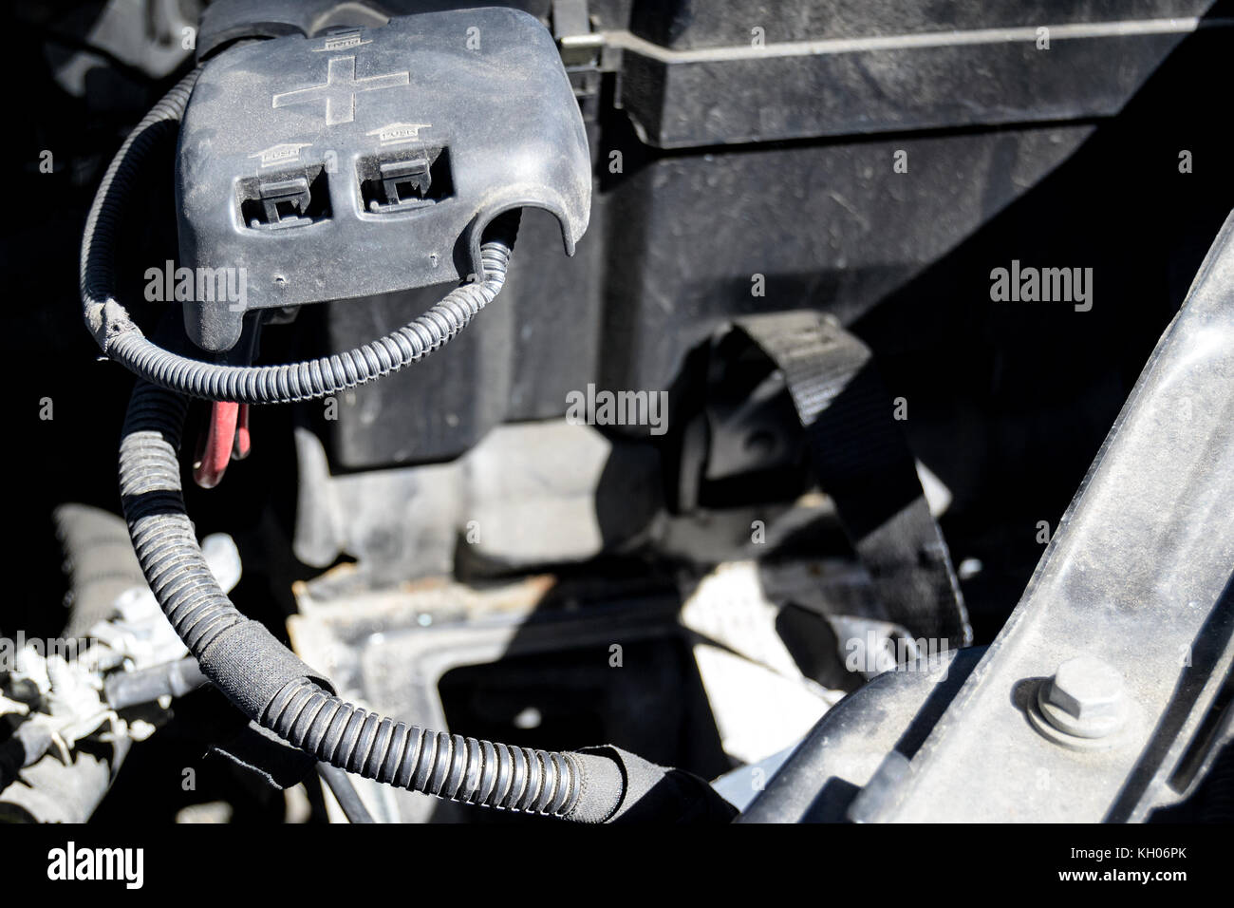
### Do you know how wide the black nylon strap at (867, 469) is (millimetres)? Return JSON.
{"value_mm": 22}

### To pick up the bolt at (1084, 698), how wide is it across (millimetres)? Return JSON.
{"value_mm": 15}

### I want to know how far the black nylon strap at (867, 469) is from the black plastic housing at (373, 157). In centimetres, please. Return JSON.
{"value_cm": 15.5}

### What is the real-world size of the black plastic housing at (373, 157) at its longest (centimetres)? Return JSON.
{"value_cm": 7.8}

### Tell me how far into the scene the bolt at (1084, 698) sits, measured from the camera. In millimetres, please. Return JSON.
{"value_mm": 316}

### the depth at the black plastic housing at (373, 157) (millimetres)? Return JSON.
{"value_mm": 346}

